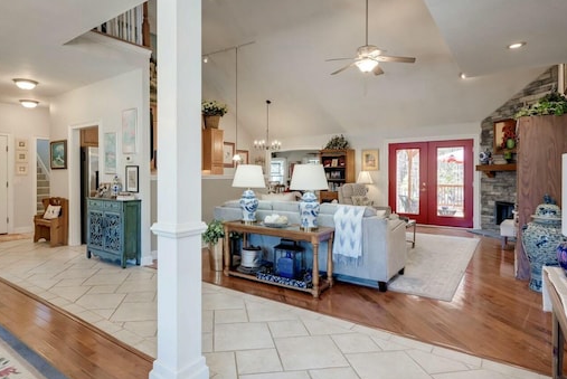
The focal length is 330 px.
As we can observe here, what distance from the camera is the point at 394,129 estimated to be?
8.52 meters

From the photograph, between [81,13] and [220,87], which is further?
[220,87]

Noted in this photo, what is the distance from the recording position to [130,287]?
3.59m

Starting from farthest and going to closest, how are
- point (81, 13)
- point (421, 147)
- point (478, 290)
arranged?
point (421, 147) → point (478, 290) → point (81, 13)

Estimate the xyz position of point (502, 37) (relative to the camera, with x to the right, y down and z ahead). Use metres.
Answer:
(2.23, -1.56, 3.48)

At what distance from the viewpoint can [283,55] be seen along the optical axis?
696cm

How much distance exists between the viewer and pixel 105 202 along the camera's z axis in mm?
4513

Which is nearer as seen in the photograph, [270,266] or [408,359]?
[408,359]

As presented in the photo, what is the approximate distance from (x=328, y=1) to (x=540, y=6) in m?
3.24

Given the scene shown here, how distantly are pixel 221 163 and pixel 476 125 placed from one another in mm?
5716

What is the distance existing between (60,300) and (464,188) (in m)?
8.02

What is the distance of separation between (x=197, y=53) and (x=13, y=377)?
89.3 inches

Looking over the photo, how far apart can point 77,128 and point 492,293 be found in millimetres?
6252

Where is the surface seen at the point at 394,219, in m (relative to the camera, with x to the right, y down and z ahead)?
(1.35, 0.36, 4.19)

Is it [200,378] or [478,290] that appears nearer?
[200,378]

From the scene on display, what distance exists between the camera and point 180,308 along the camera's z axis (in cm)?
178

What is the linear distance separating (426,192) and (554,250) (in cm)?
484

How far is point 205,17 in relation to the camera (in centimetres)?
614

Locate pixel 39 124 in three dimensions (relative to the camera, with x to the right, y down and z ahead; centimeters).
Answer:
(-541, -144, 689)

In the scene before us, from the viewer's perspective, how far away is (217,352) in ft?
7.62

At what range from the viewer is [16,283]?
11.9 feet

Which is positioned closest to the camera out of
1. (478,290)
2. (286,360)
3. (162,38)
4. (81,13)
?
(162,38)

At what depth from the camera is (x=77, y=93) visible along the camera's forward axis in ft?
17.2
